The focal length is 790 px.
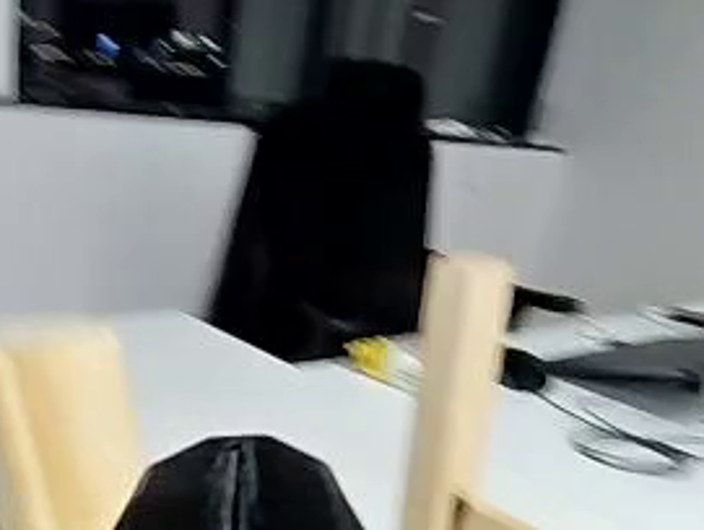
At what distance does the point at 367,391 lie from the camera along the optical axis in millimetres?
829

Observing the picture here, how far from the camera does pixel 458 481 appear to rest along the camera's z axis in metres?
0.23

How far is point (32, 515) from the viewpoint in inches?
7.68

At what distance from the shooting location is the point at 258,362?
86.9 centimetres
